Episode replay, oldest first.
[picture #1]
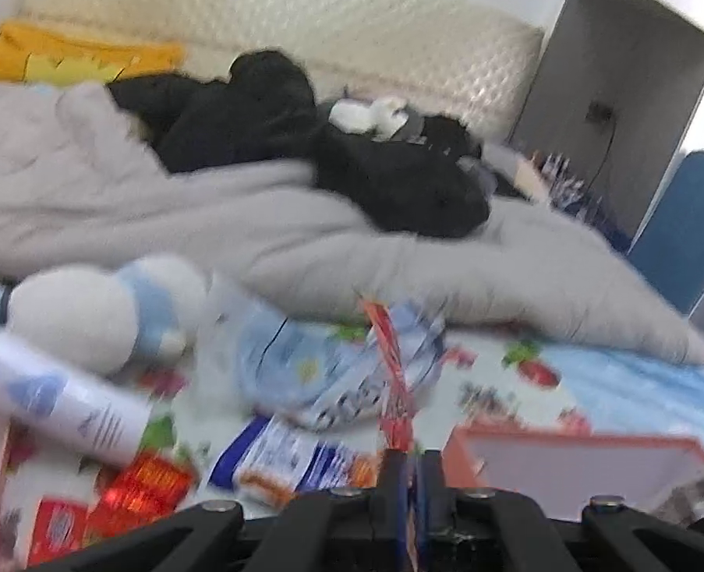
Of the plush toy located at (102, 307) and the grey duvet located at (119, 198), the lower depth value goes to the plush toy.
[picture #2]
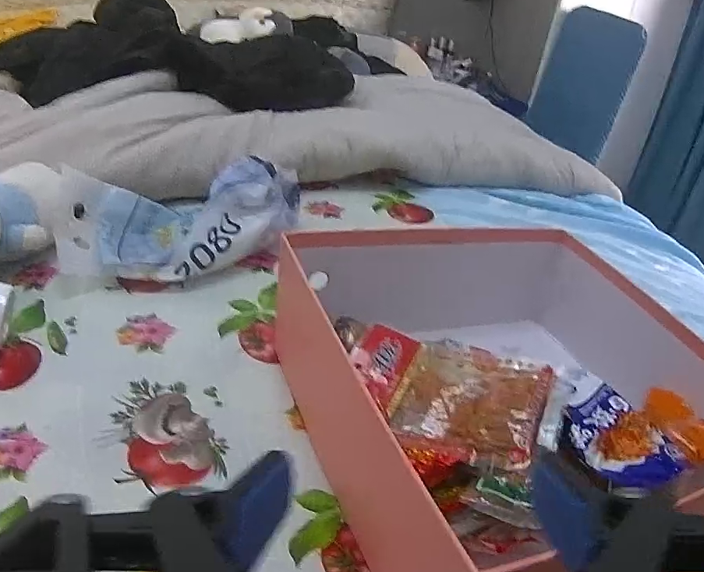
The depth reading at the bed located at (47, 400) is 43 cm.
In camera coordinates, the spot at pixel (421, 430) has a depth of 42 cm.
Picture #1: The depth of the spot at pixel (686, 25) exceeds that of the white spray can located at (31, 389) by 116 cm.
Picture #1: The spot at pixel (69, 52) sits 149 cm from the camera.
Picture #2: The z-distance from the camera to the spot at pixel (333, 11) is 194 cm.
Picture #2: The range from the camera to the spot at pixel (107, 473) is 38 cm.
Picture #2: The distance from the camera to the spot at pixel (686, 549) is 8 cm.
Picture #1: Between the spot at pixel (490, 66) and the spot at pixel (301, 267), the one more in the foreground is the spot at pixel (301, 267).
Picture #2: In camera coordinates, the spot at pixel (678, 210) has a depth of 220 cm.
